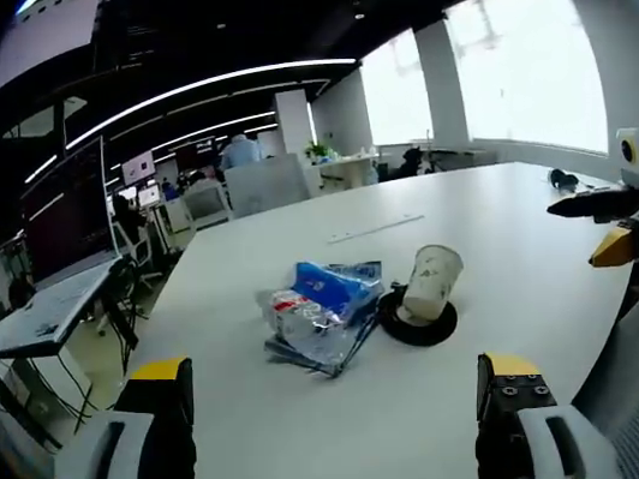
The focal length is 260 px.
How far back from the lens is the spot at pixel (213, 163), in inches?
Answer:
124.6
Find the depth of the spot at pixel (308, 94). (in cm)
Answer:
595.7
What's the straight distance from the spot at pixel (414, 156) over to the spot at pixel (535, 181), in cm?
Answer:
181.5
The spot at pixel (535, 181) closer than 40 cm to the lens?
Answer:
no
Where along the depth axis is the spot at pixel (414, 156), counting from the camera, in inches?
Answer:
101.7
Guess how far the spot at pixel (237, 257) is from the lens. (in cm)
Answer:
65.8
